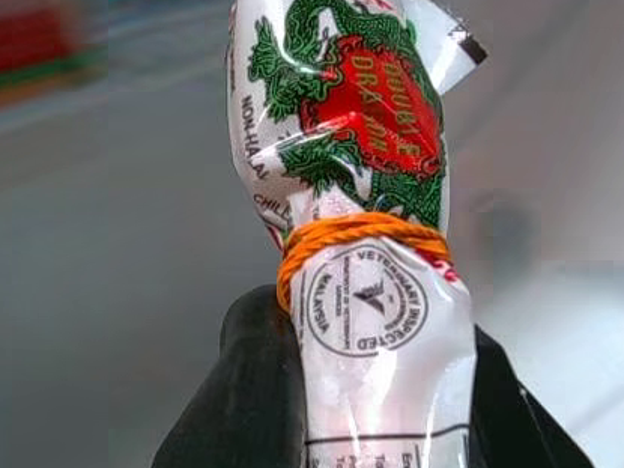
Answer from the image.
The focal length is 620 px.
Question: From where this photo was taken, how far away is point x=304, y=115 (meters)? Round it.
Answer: Around 0.08 meters.

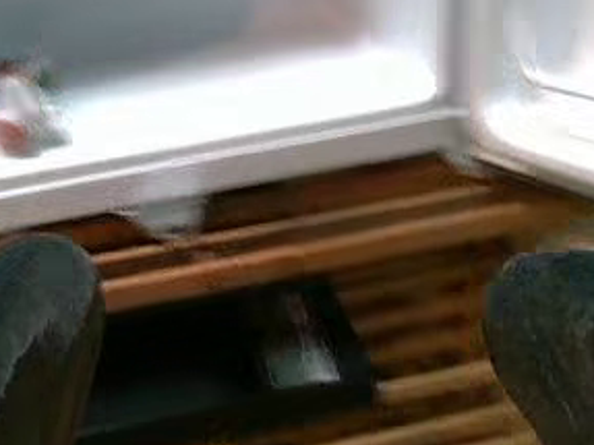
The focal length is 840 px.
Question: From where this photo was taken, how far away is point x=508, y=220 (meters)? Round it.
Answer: Around 0.46 meters.

